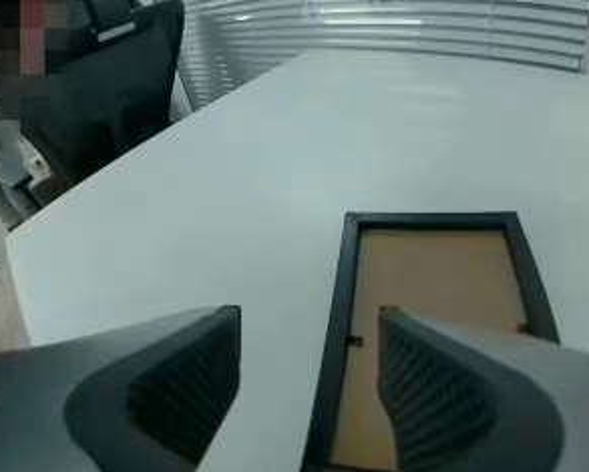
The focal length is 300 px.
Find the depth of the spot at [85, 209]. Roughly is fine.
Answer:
It's 29 cm away.
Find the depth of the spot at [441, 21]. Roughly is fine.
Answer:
It's 38 cm away.
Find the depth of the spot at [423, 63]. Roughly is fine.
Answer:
It's 40 cm away.
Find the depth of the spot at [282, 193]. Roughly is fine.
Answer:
It's 25 cm away.
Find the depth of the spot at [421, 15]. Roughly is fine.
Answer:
It's 39 cm away.
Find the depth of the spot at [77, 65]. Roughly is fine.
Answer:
It's 49 cm away.
